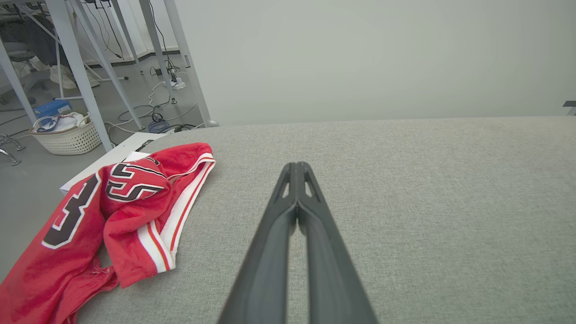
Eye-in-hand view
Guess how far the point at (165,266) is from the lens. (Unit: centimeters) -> 21.2
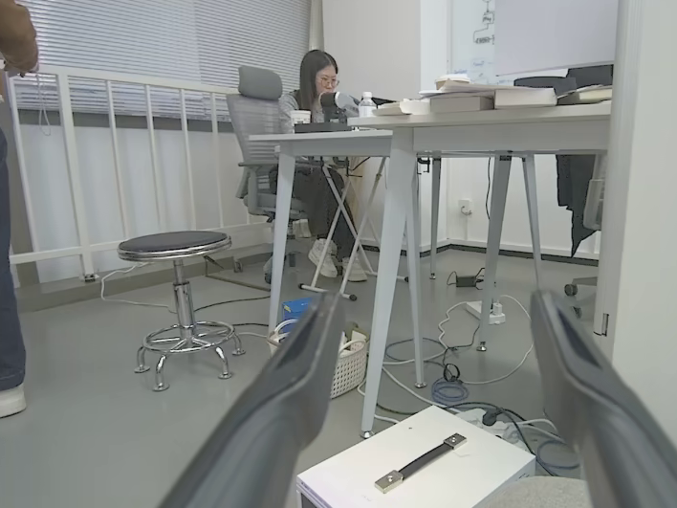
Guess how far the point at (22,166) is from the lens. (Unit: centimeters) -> 237.0
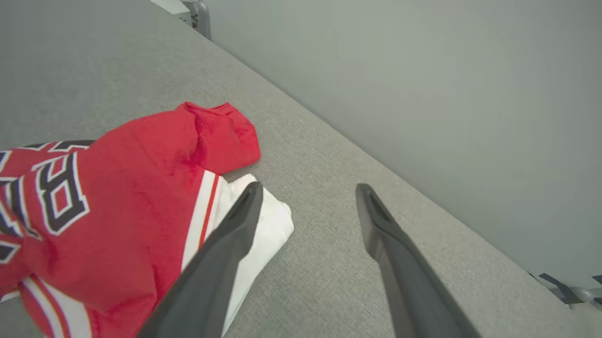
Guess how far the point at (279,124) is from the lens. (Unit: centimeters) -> 29.8
